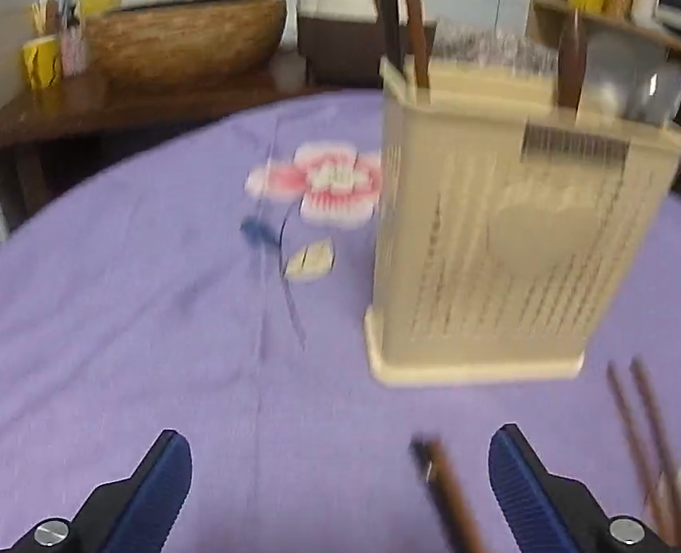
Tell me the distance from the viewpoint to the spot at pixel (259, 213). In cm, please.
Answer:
I'd estimate 39.8cm.
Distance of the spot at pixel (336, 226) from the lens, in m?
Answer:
Somewhere near 0.390m.
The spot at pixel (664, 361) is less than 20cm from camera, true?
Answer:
no
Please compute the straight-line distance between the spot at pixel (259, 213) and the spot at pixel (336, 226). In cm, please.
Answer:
6.5cm
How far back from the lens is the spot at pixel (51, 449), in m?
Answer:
Close to 0.206m.
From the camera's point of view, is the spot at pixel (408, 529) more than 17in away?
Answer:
no
